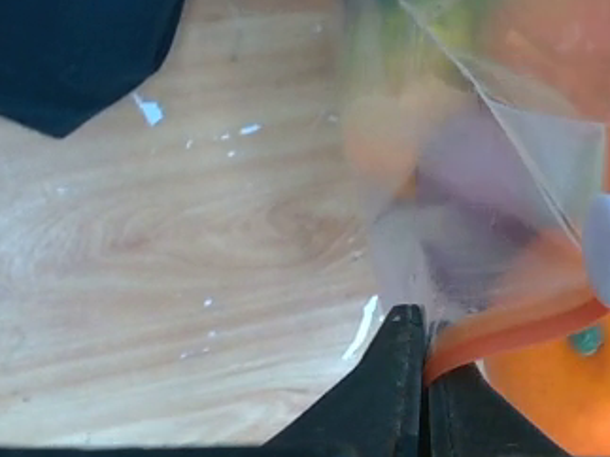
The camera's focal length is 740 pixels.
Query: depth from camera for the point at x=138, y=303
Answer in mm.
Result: The point at x=138, y=303 lies at roughly 331 mm from the camera.
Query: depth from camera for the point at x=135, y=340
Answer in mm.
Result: The point at x=135, y=340 lies at roughly 333 mm from the camera.
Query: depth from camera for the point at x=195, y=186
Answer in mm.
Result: The point at x=195, y=186 lies at roughly 330 mm from the camera.
